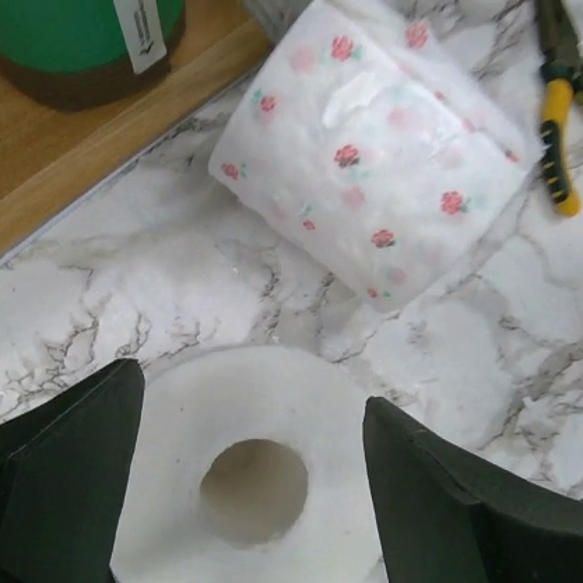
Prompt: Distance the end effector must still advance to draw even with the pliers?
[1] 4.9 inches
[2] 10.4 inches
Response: 2

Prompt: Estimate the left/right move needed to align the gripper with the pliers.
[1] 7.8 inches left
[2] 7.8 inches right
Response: 2

